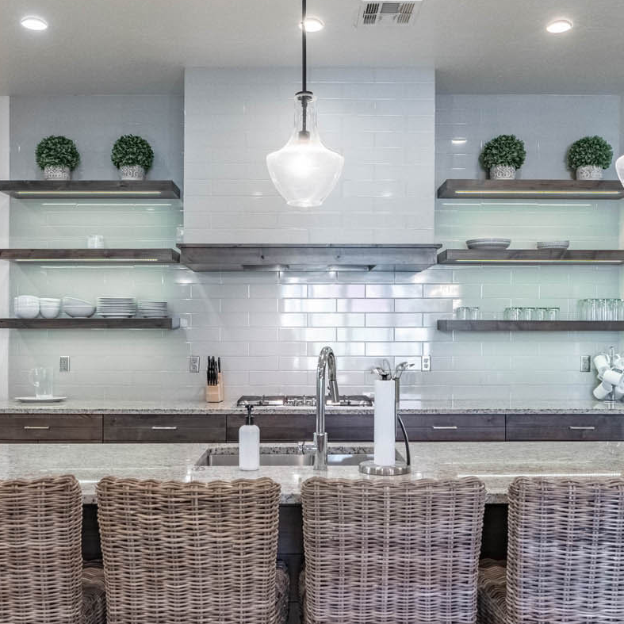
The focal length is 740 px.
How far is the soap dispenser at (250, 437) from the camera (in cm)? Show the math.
Edges: (249, 405), (249, 470)
True size ≈ 20.1 cm
Size in pixels = 470 − 405 = 65 px
Depth = focal length × true size ÷ size in pixels = 740 × 20.1 ÷ 65 = 228.8 cm
